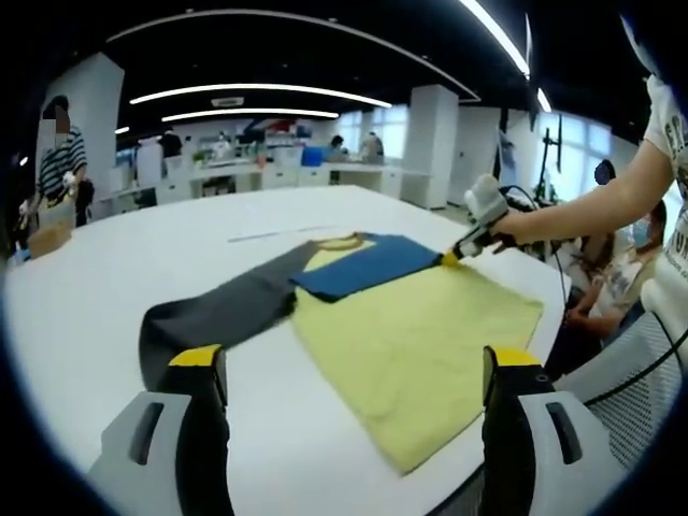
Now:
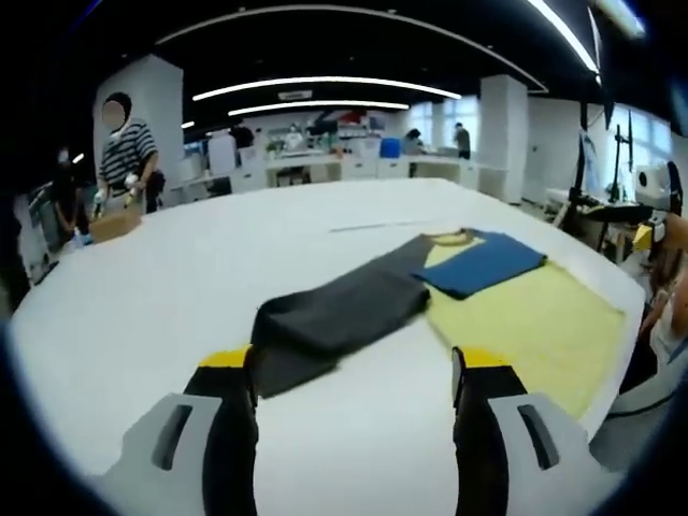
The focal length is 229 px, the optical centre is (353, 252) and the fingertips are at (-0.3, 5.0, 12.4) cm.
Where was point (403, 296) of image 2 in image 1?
[272, 300]
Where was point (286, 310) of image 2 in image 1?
[170, 316]
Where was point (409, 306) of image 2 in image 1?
[275, 310]
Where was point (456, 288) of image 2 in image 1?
[326, 291]
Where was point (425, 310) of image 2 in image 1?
[290, 313]
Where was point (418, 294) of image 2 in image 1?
[284, 298]
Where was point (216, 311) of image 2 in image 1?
[122, 320]
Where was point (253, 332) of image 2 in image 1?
[140, 337]
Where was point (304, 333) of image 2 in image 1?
[181, 338]
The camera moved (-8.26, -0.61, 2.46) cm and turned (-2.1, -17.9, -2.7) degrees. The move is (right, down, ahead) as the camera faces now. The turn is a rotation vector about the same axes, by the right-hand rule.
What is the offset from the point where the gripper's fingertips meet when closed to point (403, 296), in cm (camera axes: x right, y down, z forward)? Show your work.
Match in image 1: (272, 300)
Lens distortion: too large to triangulate
Depth ~ 29.4 cm
Right of the camera ~ 6.6 cm
Down from the camera ~ 5.8 cm
From the fingertips = (right, down, depth) - fingertips = (6.6, 5.8, 29.4) - (-0.3, 5.0, 12.4) = (6.9, 0.8, 17.0) cm
Would the fingertips close on that exact spot? no
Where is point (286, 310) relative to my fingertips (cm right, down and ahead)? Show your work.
Match in image 1: (170, 316)
Lens distortion: too large to triangulate
Depth ~ 26.1 cm
Right of the camera ~ -8.1 cm
Down from the camera ~ 6.9 cm
From the fingertips = (right, down, depth) - fingertips = (-8.1, 6.9, 26.1) - (-0.3, 5.0, 12.4) = (-7.8, 1.9, 13.7) cm
Would the fingertips close on that exact spot? no
